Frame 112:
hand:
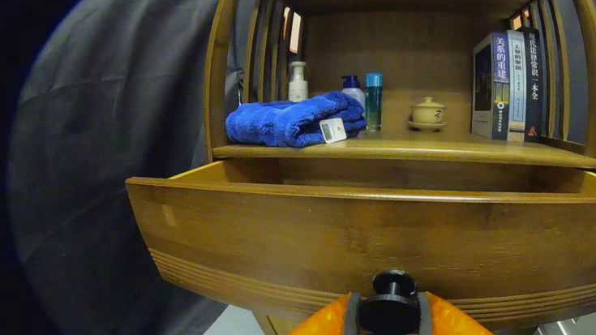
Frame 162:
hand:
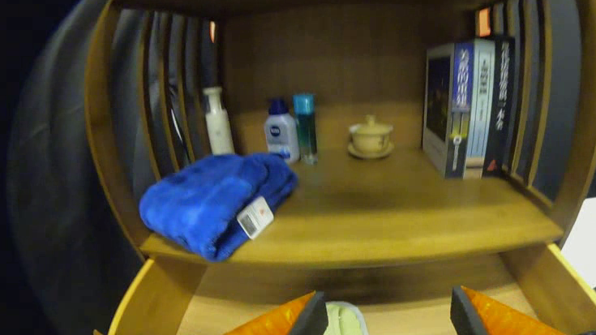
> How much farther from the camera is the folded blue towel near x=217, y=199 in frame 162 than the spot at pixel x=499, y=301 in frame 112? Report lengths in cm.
15.6 cm
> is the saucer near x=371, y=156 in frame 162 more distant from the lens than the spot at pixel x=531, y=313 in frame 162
yes
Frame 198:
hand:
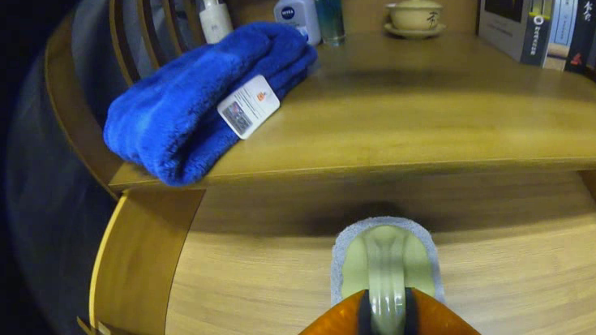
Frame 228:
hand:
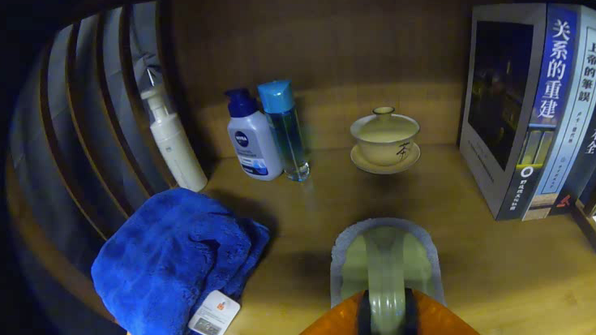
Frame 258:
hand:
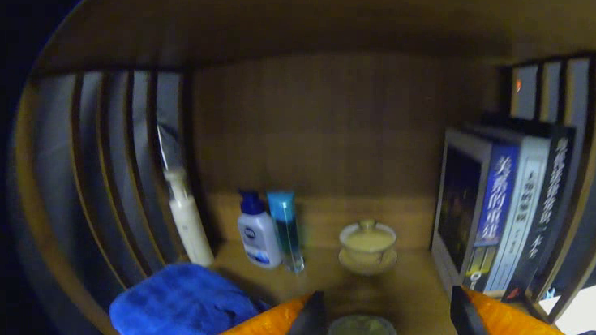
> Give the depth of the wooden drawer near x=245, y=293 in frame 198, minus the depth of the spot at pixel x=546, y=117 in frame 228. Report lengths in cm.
9.5 cm
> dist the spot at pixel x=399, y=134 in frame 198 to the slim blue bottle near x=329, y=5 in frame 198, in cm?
29.8 cm
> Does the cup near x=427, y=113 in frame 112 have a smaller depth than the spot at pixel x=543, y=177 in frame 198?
no
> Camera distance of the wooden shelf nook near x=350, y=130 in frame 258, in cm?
41.5 cm
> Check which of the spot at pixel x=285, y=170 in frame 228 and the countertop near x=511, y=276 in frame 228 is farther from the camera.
the spot at pixel x=285, y=170 in frame 228
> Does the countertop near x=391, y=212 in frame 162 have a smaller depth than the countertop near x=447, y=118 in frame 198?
no
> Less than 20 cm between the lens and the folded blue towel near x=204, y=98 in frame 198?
yes
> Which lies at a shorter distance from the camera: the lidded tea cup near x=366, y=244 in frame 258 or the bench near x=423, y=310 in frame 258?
the bench
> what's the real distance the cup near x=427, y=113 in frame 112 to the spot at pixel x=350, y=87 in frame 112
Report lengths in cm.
18.9 cm
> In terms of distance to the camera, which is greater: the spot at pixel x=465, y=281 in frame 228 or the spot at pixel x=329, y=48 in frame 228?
the spot at pixel x=329, y=48 in frame 228
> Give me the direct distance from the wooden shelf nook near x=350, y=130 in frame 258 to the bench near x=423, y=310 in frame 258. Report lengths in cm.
32.6 cm
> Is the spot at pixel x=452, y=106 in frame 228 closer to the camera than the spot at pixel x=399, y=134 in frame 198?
no
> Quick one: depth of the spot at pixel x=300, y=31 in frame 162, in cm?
50.7 cm
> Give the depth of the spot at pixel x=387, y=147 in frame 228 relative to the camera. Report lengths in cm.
29.9 cm
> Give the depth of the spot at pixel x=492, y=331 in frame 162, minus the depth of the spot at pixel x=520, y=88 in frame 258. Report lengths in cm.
-22.1 cm
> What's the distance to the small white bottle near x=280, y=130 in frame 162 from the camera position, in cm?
51.5 cm
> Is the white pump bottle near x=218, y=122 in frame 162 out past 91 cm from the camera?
no
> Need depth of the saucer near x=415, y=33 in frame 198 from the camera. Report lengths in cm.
30.8 cm
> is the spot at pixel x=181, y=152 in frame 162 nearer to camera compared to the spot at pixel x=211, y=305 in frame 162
no
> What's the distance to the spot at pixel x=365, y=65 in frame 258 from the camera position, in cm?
38.0 cm
